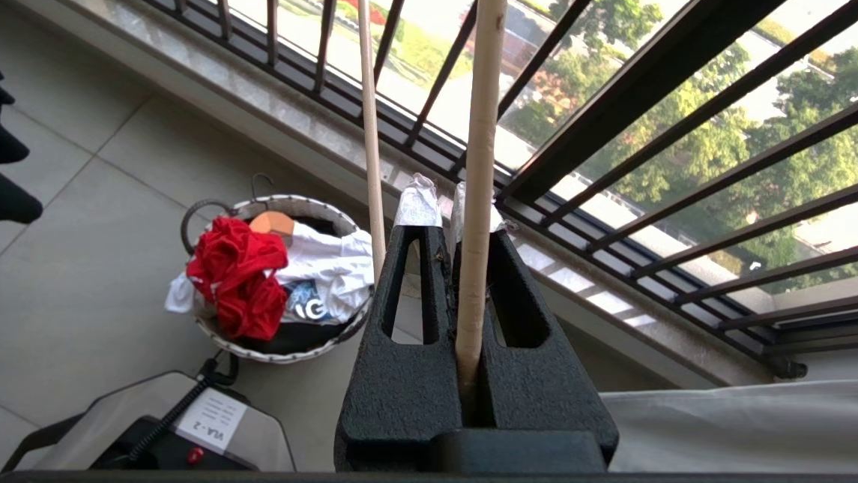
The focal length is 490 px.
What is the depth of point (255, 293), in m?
0.905
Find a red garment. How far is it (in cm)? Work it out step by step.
Position in the image: (237, 253)
Edges: (191, 260), (285, 299)
Apparent size = √((285 - 191)² + (299 - 260)²) = 102 px
Real size ≈ 18.7 cm
Distance = focal length · real size / apparent size = 490 · 18.7 / 102 = 89.8 cm
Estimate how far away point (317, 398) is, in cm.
122.7
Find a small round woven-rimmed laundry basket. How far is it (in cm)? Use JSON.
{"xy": [303, 208], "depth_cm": 106.8}
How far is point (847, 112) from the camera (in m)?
0.635
